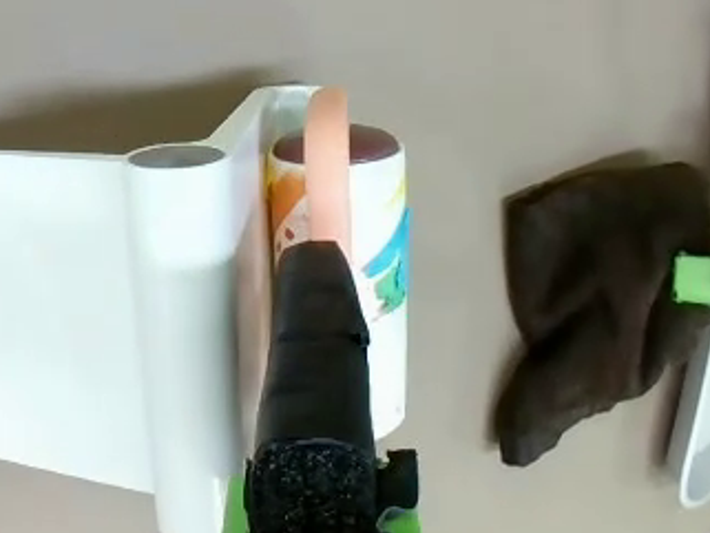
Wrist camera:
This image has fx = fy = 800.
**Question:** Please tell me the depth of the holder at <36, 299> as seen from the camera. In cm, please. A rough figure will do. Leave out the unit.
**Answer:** 21

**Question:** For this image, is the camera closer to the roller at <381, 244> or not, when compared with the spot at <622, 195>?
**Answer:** Yes

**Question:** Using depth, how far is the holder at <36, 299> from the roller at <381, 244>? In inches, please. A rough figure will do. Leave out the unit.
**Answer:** 4

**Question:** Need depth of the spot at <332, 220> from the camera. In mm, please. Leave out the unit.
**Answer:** 203

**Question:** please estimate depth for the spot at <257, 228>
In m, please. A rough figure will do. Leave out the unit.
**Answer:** 0.20

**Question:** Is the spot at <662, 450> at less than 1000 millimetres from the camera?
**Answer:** Yes

